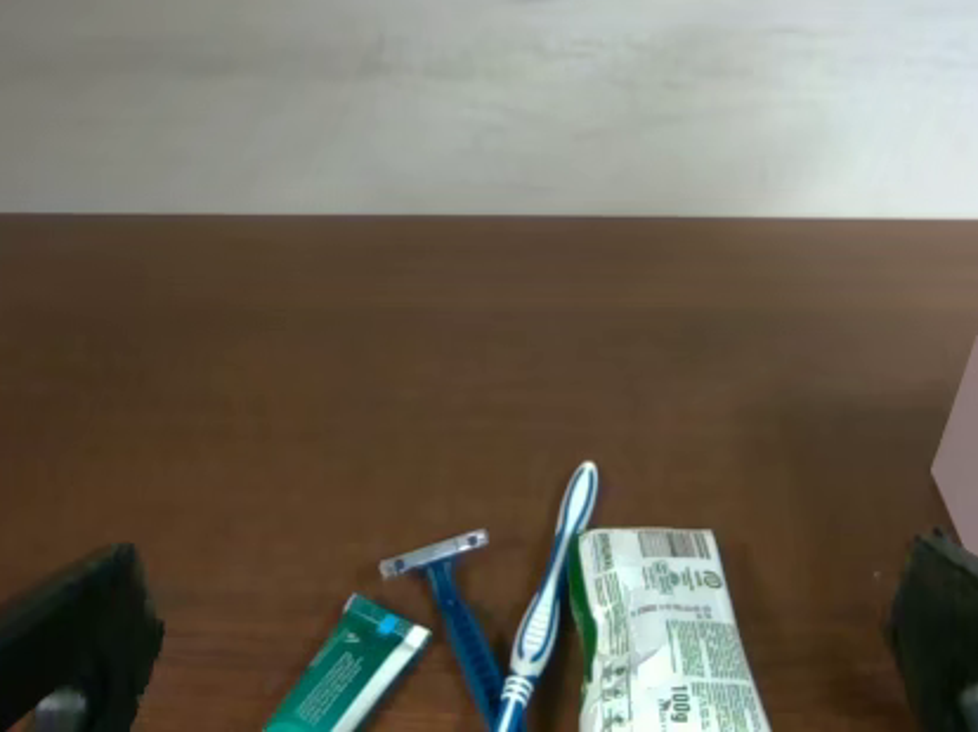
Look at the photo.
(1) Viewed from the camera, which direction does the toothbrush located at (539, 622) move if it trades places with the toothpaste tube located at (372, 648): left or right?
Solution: left
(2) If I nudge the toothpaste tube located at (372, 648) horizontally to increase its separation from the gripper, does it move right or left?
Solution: left
